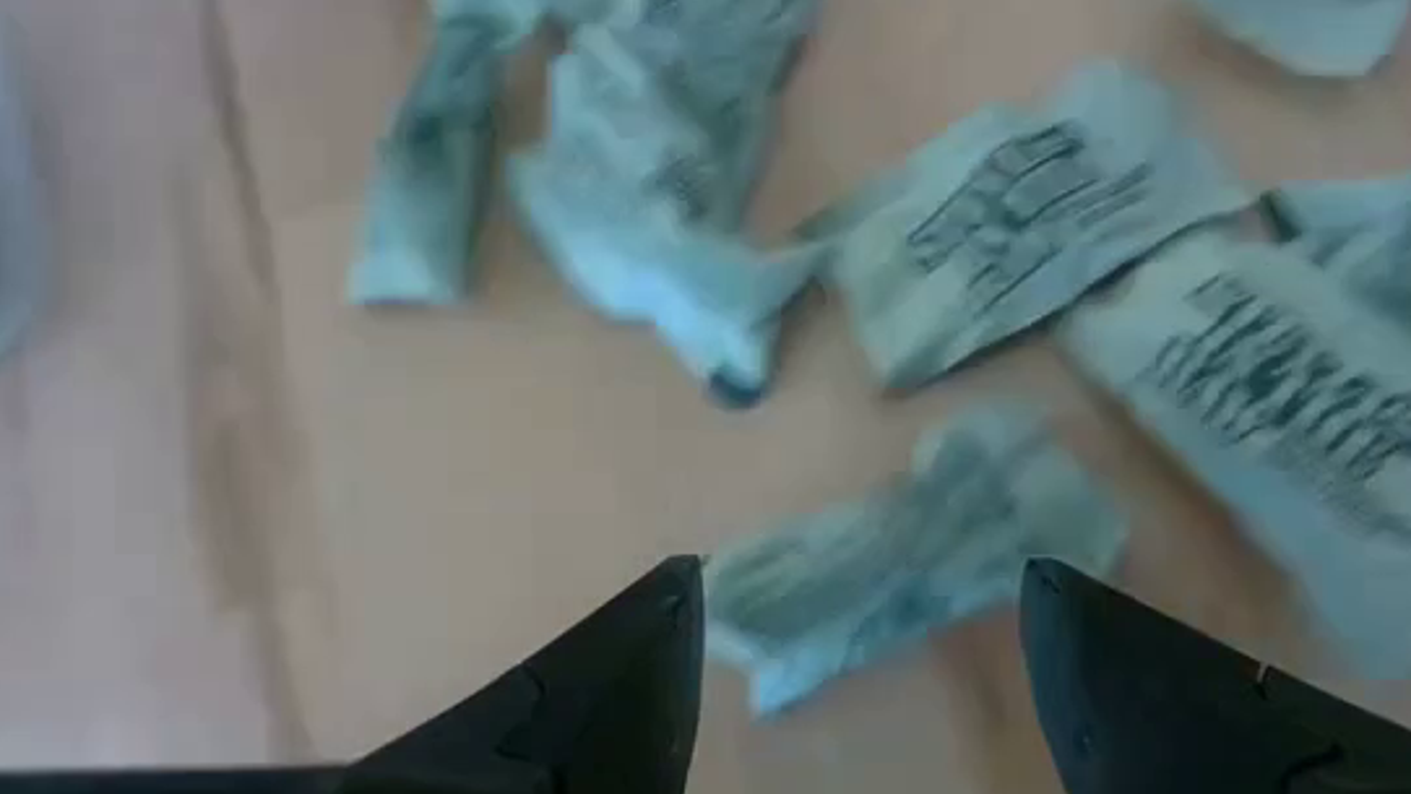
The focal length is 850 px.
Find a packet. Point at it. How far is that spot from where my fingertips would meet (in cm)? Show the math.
Where the fingertips would meet: pixel (867, 599), depth ≈ 11.0 cm
Packet: pixel (1055, 188), depth ≈ 12.2 cm
Ahead = object depth − fingertip depth = 12.2 − 11.0 = 1.2 cm
Right of the fingertips ≈ 2.9 cm
Down from the fingertips ≈ -5.7 cm
Distance = √(ahead² + right² + down²) = √(1.2² + 2.9² + (-5.7)²) = 6.5 cm
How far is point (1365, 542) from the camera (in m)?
0.099
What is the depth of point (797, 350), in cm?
13.0
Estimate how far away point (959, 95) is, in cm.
13.2
